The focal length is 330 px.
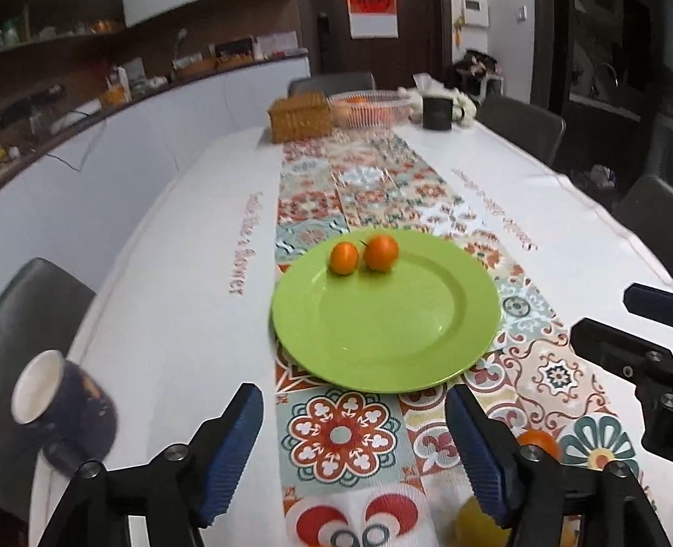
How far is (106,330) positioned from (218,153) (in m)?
0.651

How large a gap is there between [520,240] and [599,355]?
1.086 feet

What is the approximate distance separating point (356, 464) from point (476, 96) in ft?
7.237

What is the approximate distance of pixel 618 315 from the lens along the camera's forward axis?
0.887ft

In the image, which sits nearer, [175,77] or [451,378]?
[451,378]

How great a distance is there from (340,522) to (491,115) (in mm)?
1042

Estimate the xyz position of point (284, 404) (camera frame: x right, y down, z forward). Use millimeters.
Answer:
(-44, 106, 248)

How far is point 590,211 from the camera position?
17.77 inches

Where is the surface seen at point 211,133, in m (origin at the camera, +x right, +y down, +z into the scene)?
(-0.747, -0.840, 1.711)

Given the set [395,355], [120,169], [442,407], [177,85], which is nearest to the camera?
[442,407]

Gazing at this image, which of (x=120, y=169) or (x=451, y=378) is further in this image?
(x=120, y=169)

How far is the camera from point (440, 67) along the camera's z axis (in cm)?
190.1

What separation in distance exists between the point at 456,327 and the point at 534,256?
184 mm

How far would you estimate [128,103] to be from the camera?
1.188 m

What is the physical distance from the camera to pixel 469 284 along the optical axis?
31.1 centimetres

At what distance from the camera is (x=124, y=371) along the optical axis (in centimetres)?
28.8

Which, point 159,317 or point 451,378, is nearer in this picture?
point 451,378

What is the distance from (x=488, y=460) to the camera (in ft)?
0.227

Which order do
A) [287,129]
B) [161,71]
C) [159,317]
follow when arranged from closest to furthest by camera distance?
[159,317] → [287,129] → [161,71]

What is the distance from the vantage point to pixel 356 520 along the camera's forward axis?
17.1 centimetres

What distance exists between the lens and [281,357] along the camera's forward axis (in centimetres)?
28.6

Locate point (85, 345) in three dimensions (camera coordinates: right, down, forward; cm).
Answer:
(-33.0, 8.2, 32.3)

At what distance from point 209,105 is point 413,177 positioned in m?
1.583
